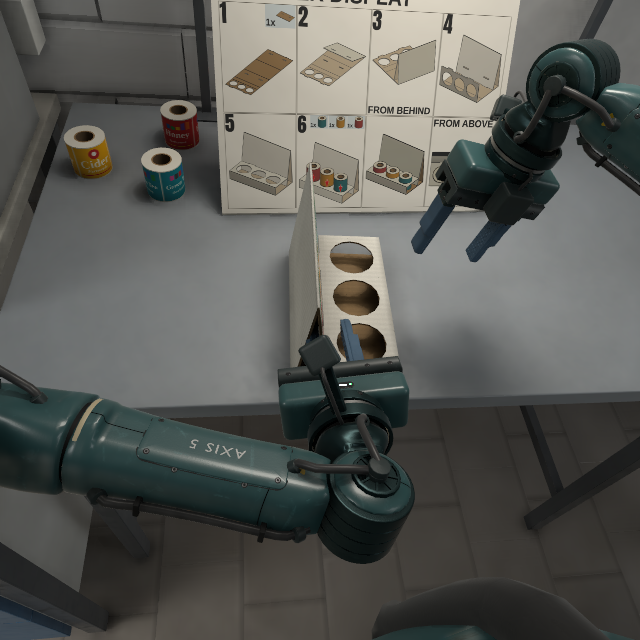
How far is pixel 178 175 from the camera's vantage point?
746mm

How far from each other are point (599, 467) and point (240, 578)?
877 mm

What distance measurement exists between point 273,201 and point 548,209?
45.7 centimetres

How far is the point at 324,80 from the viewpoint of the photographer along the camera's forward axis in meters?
0.709

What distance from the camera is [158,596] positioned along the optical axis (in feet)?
4.028

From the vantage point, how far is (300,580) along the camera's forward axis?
128.0 centimetres

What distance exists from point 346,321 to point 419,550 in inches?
40.89

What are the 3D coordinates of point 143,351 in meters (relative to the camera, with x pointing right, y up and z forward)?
(-0.210, -0.037, 0.611)

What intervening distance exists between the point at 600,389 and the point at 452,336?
193mm

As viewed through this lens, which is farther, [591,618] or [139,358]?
[591,618]

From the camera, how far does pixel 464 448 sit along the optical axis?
60.63 inches

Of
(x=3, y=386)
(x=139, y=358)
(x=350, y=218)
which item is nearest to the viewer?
(x=3, y=386)

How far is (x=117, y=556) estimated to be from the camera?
1269mm

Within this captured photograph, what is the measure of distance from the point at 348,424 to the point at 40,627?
0.893m

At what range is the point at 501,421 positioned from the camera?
1.609m

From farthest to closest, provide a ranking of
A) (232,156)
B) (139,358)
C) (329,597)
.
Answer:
(329,597) > (232,156) > (139,358)

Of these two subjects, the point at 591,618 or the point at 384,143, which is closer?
the point at 384,143

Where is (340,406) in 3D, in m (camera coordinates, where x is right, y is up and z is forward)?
(0.016, -0.067, 0.399)

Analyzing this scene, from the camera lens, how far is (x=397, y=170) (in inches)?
30.56

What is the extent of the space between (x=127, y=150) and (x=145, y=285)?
0.291 metres

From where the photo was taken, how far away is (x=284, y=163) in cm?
74.4

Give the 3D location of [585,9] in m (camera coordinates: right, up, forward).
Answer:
(0.449, 0.525, 0.869)

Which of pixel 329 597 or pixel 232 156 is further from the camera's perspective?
pixel 329 597
